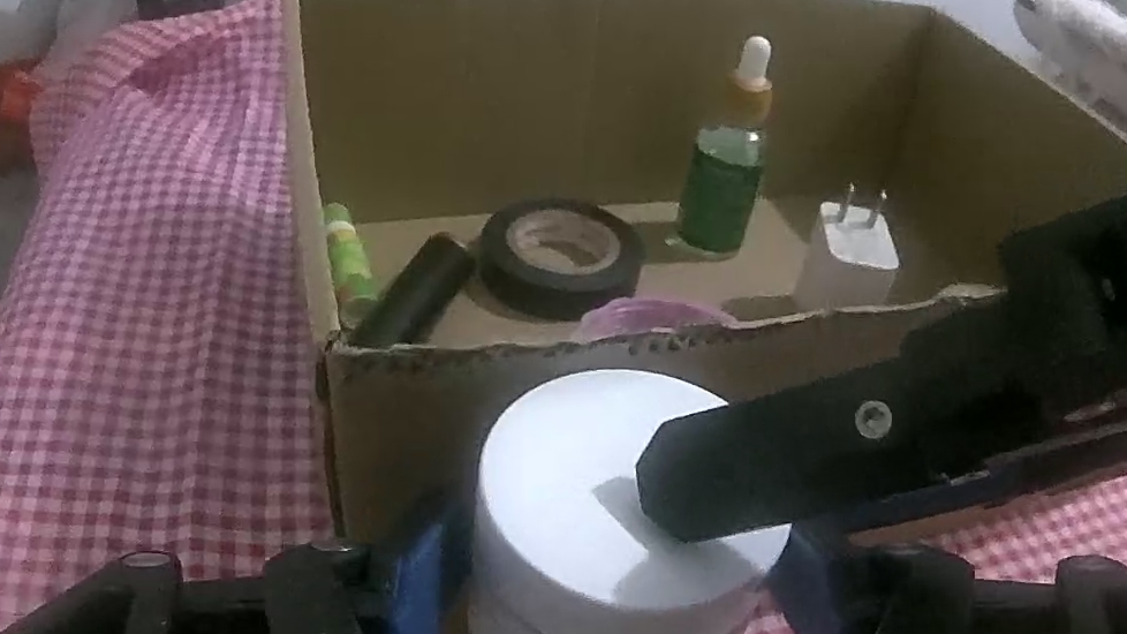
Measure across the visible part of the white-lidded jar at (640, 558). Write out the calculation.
Physical size ≈ 4.0 cm
Endpoints: (474, 549), (771, 566)
Size in pixels = √((771 − 474)² + (566 − 549)²) = 297 px
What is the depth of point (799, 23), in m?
0.361
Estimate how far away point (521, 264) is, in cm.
31.3
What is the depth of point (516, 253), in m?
0.320
